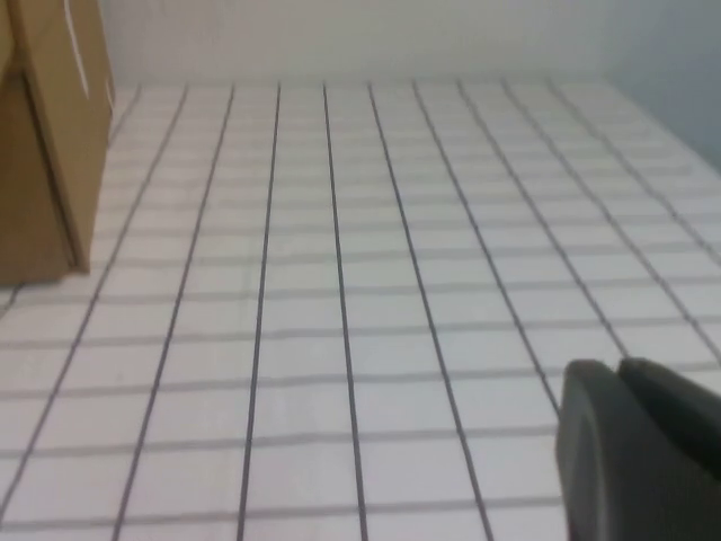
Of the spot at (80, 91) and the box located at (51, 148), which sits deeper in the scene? the spot at (80, 91)
